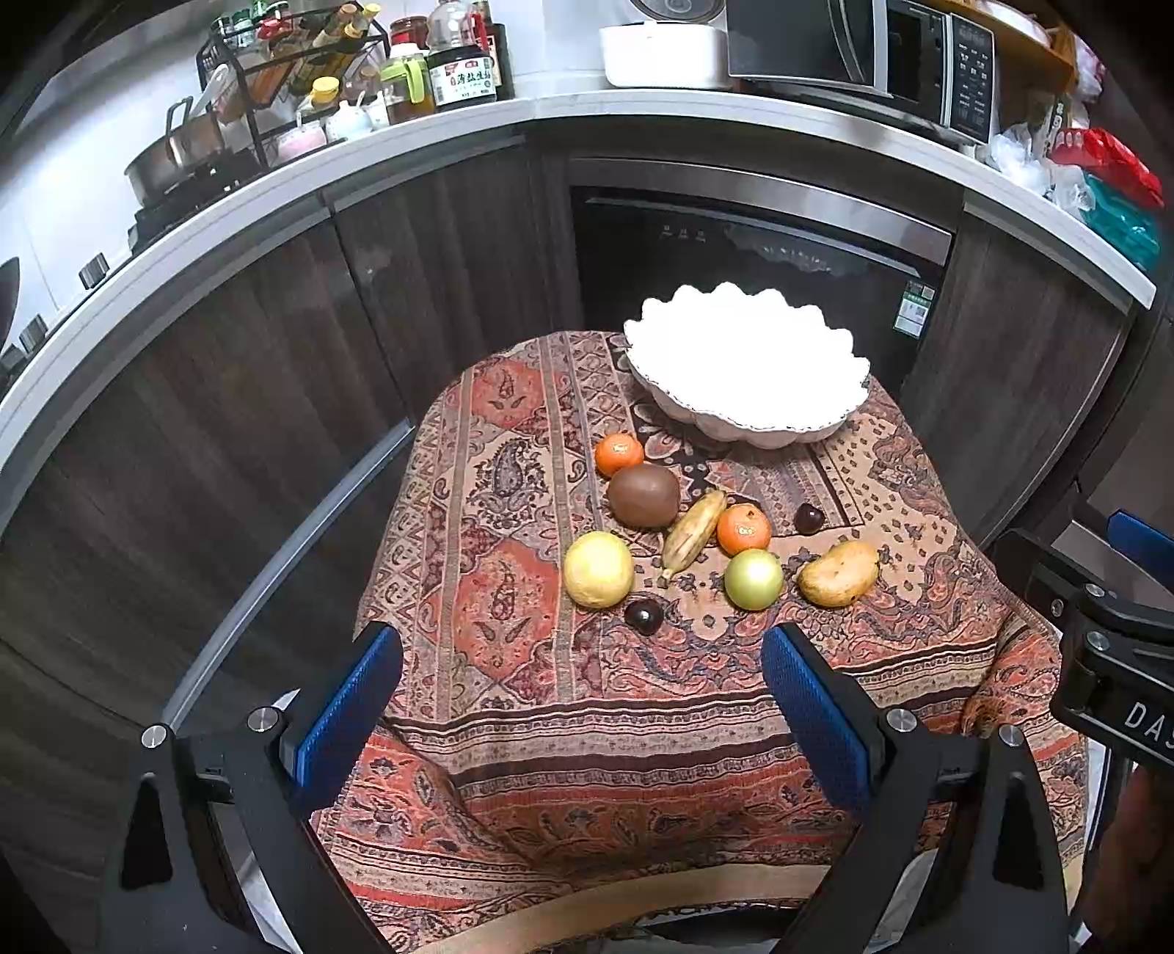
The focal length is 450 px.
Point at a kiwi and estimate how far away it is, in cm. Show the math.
Pixel: (642, 492)
Edge pixels: (607, 495), (679, 495)
Span in the image = 679 - 607 = 72 px
True span ≈ 6.1 cm
Distance = focal length · true span / span in the image = 450 · 6.1 / 72 = 38.1 cm
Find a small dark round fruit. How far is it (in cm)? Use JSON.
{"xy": [642, 614], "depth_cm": 33.2}
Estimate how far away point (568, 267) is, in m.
0.748
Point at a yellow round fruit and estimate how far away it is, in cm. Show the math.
Pixel: (596, 564)
Edge pixels: (598, 531), (598, 608)
Span in the image = 608 - 531 = 77 px
True span ≈ 5.9 cm
Distance = focal length · true span / span in the image = 450 · 5.9 / 77 = 34.5 cm
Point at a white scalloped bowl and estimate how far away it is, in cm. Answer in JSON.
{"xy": [756, 369], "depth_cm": 52.0}
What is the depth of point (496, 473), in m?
0.458
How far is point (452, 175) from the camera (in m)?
0.476
